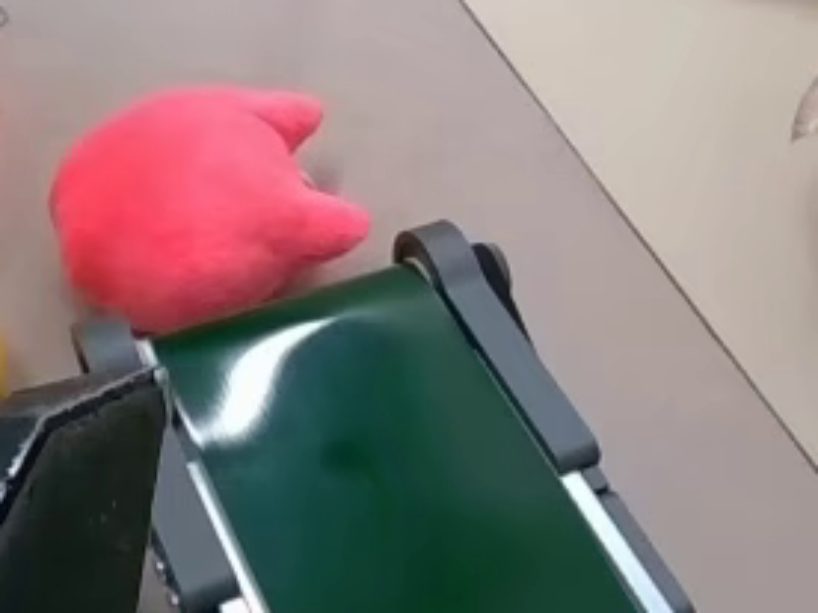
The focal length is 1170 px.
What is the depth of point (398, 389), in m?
0.311
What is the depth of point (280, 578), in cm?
27.1
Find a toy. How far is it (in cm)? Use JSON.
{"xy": [188, 214], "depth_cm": 36.1}
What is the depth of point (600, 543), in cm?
28.5
